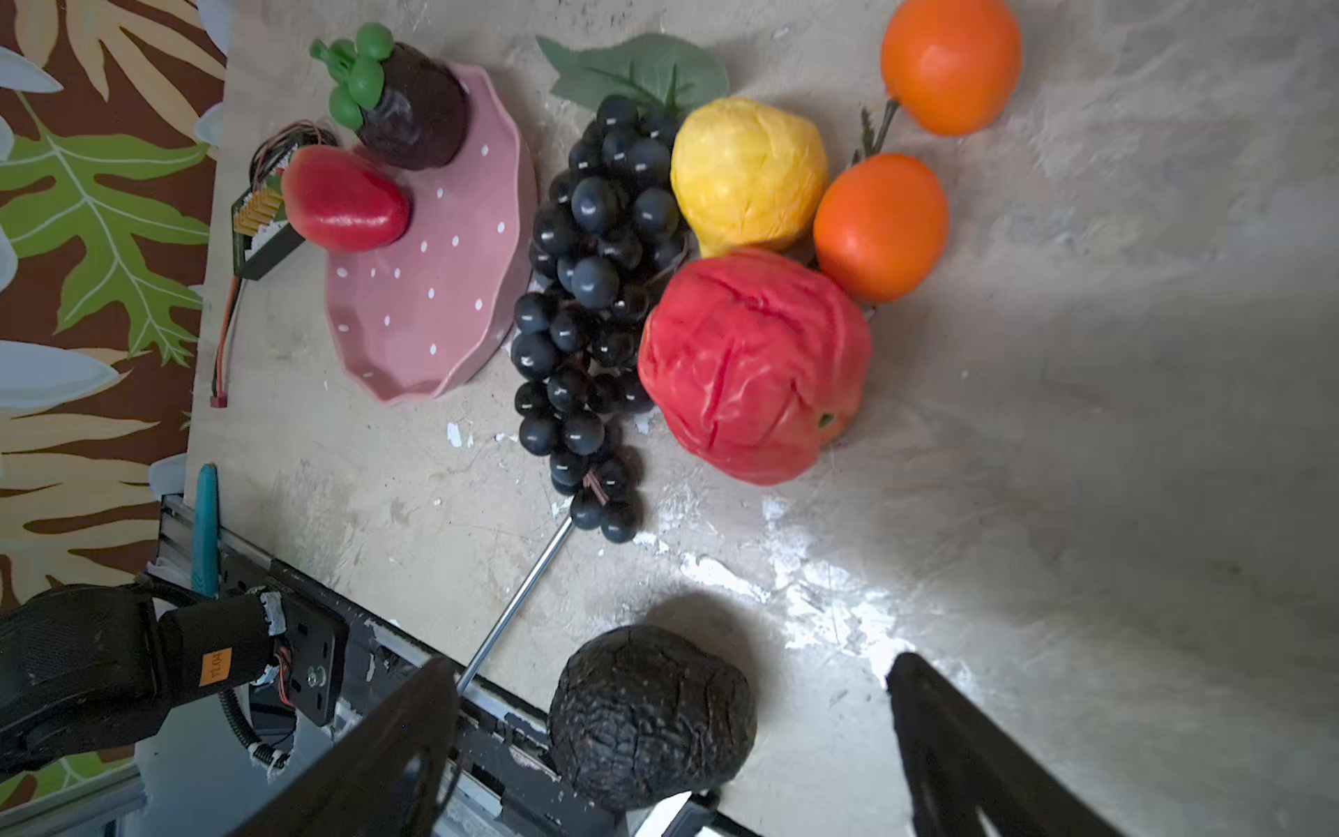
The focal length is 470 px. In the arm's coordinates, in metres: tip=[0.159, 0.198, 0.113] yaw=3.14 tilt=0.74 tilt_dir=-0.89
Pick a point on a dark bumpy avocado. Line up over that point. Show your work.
Dark bumpy avocado: at (653, 716)
Where the gripper would land: (804, 577)
Gap right in the picture ≈ -0.039 m
Gap up in the picture ≈ -0.039 m
Picture right, in the arm's axes = (cos(yaw), sin(yaw)) = (cos(3.14), sin(3.14)) = (-1.000, 0.002)
Picture up, in the arm's axes = (-sin(yaw), cos(yaw)) = (-0.002, -1.000)
Move = gap right × picture right + gap up × picture up = -0.039 × (-1.000, 0.002) + (-0.039) × (-0.002, -1.000) = (0.039, 0.039) m
Target = tip + move = (0.159, 0.198) + (0.039, 0.039) = (0.198, 0.237) m
Length of the move = √(0.039² + 0.039²) = 0.055 m
Already lined up (within 0.02 m)? 0.055 ≥ 0.02, so no
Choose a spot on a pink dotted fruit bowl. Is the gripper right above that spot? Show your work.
Pink dotted fruit bowl: at (420, 300)
Where the gripper would land: (804, 577)
Gap right in the picture ≈ -0.235 m
Gap up in the picture ≈ 0.138 m
Picture right, in the arm's axes = (cos(yaw), sin(yaw)) = (cos(3.14), sin(3.14)) = (-1.000, 0.002)
Picture up, in the arm's axes = (-sin(yaw), cos(yaw)) = (-0.002, -1.000)
Move = gap right × picture right + gap up × picture up = -0.235 × (-1.000, 0.002) + 0.138 × (-0.002, -1.000) = (0.235, -0.138) m
Target = tip + move = (0.159, 0.198) + (0.235, -0.138) = (0.394, 0.060) m
Length of the move = √(0.235² + (-0.138)²) = 0.273 m
Lined up (within 0.02 m)? 0.273 ≥ 0.02, so no
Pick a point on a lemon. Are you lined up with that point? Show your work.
Lemon: at (750, 161)
Where the gripper would land: (804, 577)
Gap right in the picture ≈ 0.000 m
Gap up in the picture ≈ 0.133 m
Picture right, in the arm's axes = (cos(yaw), sin(yaw)) = (cos(3.14), sin(3.14)) = (-1.000, 0.002)
Picture up, in the arm's axes = (-sin(yaw), cos(yaw)) = (-0.002, -1.000)
Move = gap right × picture right + gap up × picture up = 0.000 × (-1.000, 0.002) + 0.133 × (-0.002, -1.000) = (0.000, -0.133) m
Target = tip + move = (0.159, 0.198) + (0.000, -0.133) = (0.159, 0.065) m
Length of the move = √(0.000² + (-0.133)²) = 0.133 m
Lined up (within 0.02 m)? 0.133 ≥ 0.02, so no
